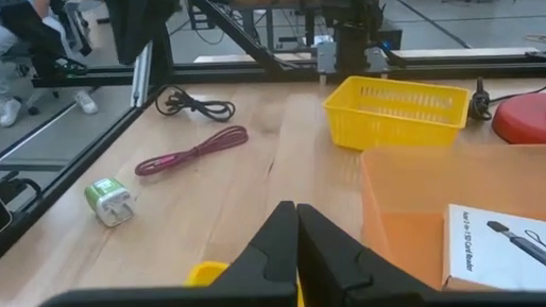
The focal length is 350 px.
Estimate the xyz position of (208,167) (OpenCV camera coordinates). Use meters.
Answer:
(-0.077, 0.017, 0.412)

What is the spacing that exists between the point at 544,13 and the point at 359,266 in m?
4.57

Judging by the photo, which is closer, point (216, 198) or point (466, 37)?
point (216, 198)

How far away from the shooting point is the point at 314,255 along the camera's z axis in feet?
0.27

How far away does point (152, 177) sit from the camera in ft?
1.31

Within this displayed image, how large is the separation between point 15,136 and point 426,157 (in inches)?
113.92

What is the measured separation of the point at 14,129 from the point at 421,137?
3.00 meters

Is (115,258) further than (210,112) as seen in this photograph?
No

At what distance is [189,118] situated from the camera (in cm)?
53.3

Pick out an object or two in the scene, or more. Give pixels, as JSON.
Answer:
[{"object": "black cord", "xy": [192, 106]}, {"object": "maroon cord", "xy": [192, 151]}]

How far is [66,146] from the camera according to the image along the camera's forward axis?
224.6cm

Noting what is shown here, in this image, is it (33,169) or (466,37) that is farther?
(466,37)

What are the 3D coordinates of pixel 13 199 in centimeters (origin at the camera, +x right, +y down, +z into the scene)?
(-25.9, 4.6, 33.9)

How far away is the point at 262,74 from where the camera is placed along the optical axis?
65.3 centimetres

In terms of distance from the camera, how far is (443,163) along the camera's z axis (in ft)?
0.99

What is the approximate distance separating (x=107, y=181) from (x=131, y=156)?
10.9 cm

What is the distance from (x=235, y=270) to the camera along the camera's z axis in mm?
64

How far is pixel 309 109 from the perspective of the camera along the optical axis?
0.54m
